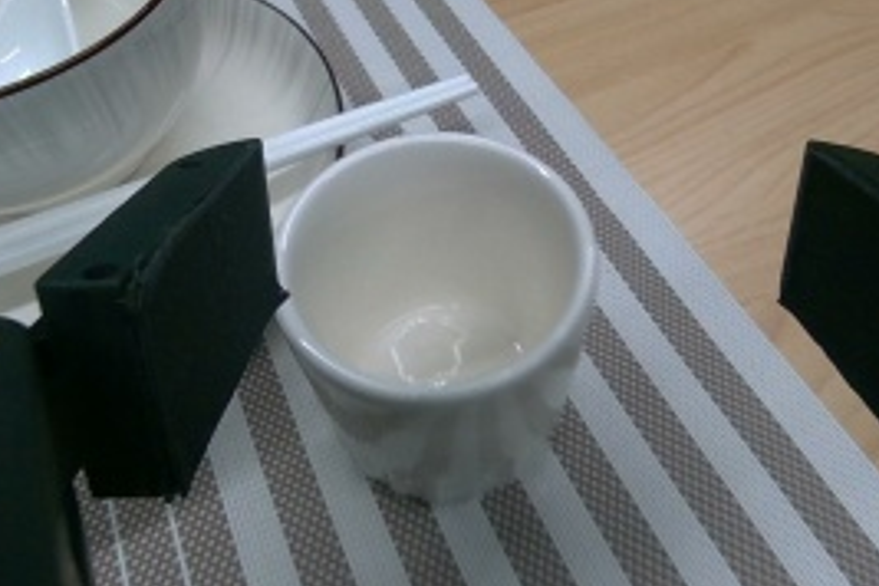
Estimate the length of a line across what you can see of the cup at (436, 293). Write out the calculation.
Actual span ≈ 8.5 cm
Opposite edges: (436, 136), (436, 502)
Span in the image = 502 − 136 = 366 px
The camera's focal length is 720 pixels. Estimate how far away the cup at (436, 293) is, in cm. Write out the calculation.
Depth = focal length × actual span / span in the image = 720 × 8.5 / 366 = 16.7 cm
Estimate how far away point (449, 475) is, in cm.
15.6
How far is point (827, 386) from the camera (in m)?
0.194
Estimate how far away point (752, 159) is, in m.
0.247
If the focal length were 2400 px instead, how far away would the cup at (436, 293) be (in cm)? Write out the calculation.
Depth = focal length × actual span / span in the image = 2400 × 8.5 / 366 = 55.7 cm
